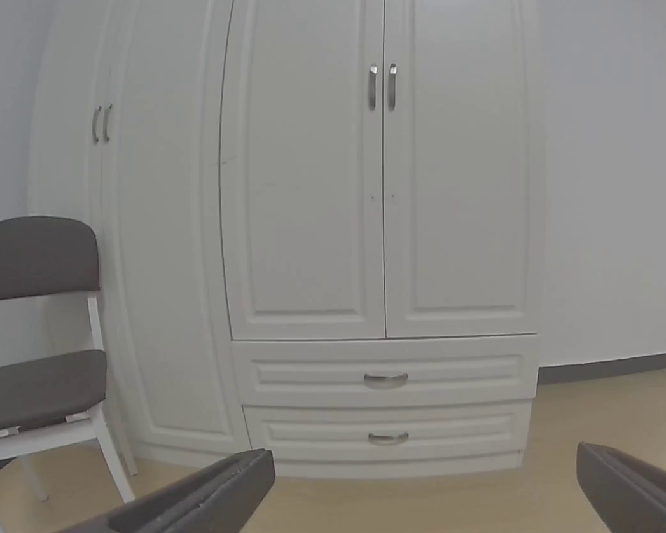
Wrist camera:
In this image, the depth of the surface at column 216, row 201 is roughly 0.825m.
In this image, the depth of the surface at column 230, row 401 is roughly 0.886m.
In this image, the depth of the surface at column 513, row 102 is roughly 0.670m.
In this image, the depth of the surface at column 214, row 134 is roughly 0.808m.
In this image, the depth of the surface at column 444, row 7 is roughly 0.673m.
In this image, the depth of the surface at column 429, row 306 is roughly 0.763m.
